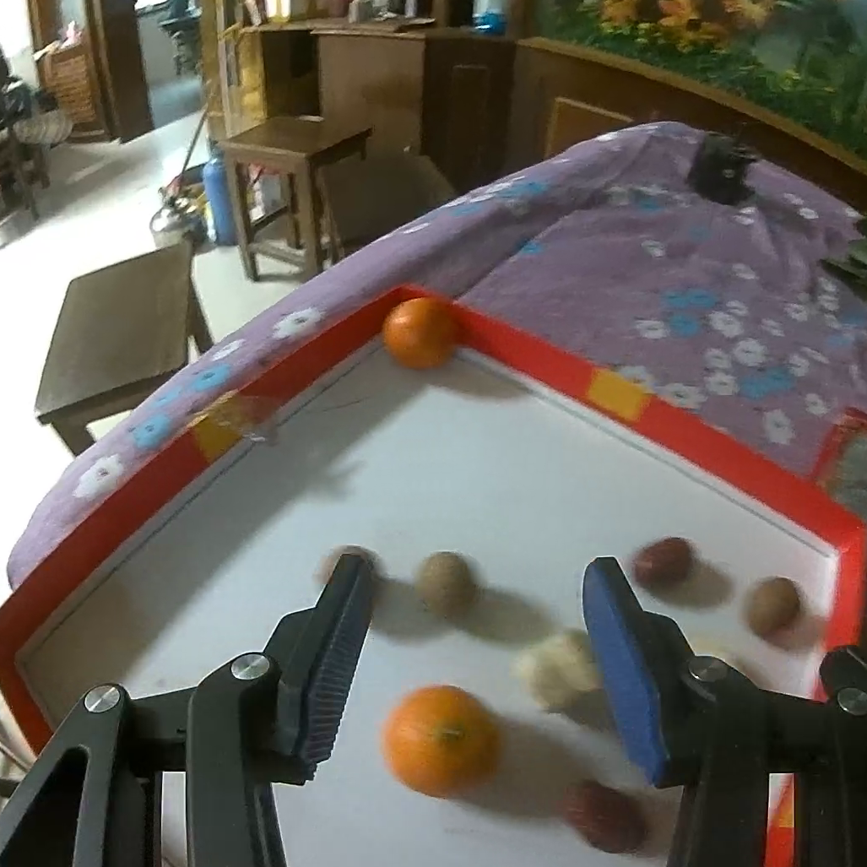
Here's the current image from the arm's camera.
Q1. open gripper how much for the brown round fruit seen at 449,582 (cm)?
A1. 2.0 cm.

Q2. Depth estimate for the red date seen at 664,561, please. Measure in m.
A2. 0.179 m.

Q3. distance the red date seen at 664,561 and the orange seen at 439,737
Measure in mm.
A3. 104 mm.

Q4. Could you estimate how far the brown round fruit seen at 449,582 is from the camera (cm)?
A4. 16.4 cm.

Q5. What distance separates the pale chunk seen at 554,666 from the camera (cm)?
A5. 13.8 cm.

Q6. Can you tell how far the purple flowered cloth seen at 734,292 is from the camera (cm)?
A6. 34.2 cm.

